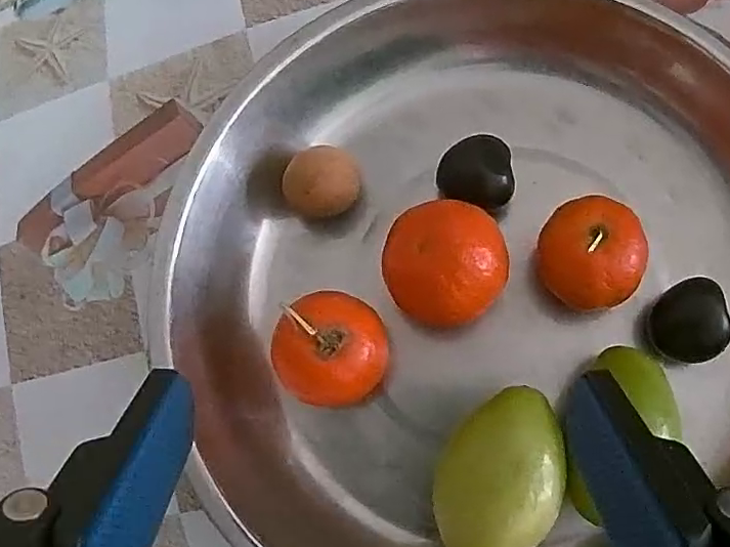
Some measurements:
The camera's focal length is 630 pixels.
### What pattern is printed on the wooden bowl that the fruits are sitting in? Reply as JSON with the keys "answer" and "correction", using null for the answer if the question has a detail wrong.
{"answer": null, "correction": "The fruits are sitting in a shiny metal dish, not a wooden bowl."}

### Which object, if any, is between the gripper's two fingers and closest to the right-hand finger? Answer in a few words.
A green oval fruit

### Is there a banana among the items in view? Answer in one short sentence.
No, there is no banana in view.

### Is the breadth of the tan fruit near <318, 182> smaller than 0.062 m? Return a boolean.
True

